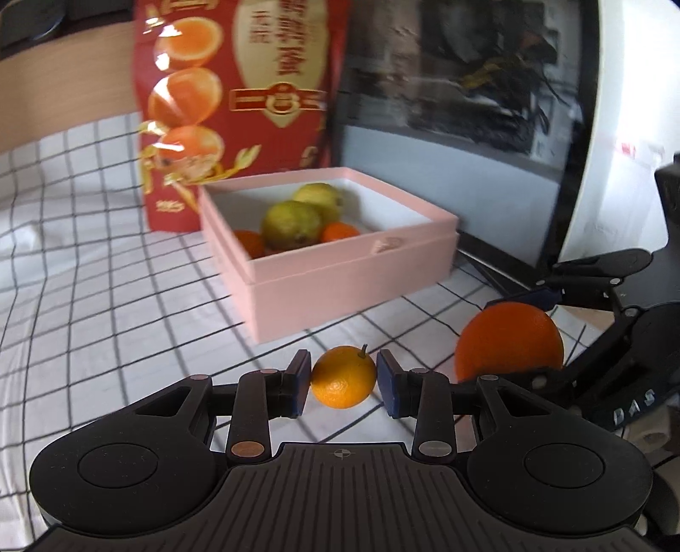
what depth is point column 92, row 282 at
10.4in.
Okay, the small yellow-orange citrus at column 343, row 376 versus the white-and-black checked cloth at column 106, row 275: which one's closer to the camera?
The small yellow-orange citrus.
Where along the depth axis is the open pink box at column 340, row 271, counting from the camera?
8.8in.
Checking: how far is the dark monitor at column 467, row 106 from my camera right now?
12.8in.
Am I right that point column 359, row 74 is closer to the camera than point column 577, row 119, or not? (Y/N)
N.
How far is the open pink box at column 340, row 271 away from point column 92, row 282?
10.5in.
Is point column 334, row 85 nearer to the point the photo was taken from than point column 446, row 347? (Y/N)
N.
